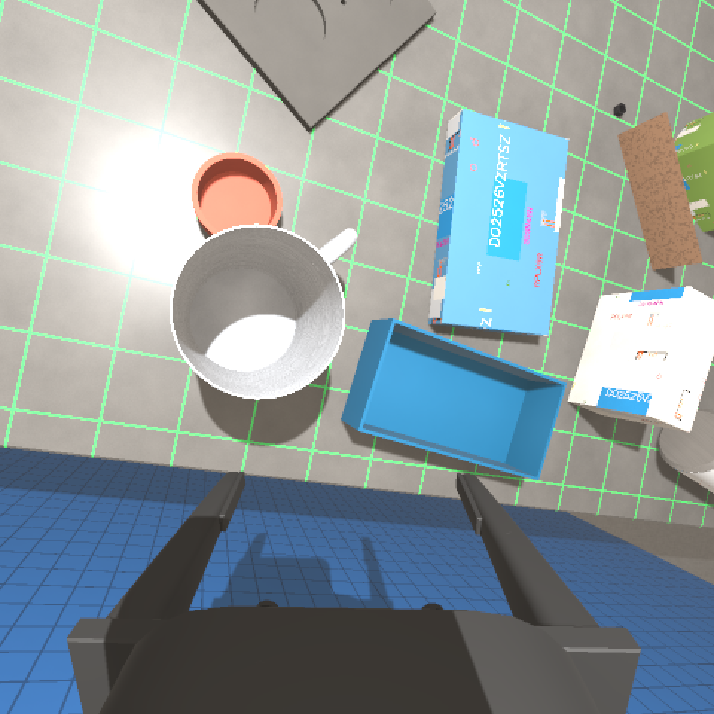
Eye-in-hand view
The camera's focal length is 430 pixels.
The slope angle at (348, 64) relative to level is 0 deg.
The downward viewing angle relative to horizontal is 70 deg.
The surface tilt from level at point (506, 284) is 0 deg.
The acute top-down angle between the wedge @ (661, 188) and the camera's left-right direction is 68 deg.
